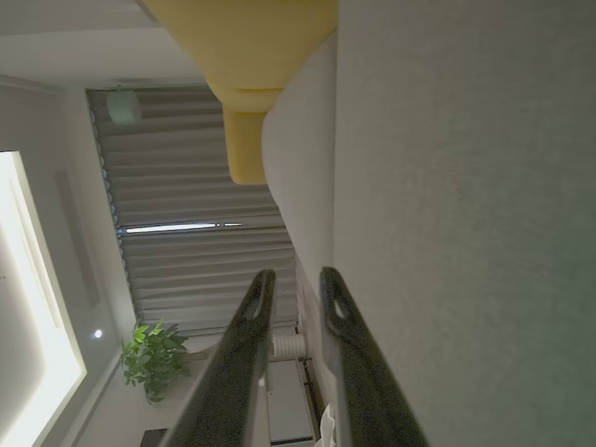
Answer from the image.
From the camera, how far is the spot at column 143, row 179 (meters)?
Approximately 3.59 metres
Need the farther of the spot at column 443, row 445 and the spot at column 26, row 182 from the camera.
The spot at column 26, row 182
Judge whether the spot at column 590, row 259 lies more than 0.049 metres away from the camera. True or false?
True
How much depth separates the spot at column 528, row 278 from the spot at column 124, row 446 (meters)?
Approximately 2.47 metres
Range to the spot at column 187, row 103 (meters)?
Approximately 3.46 metres
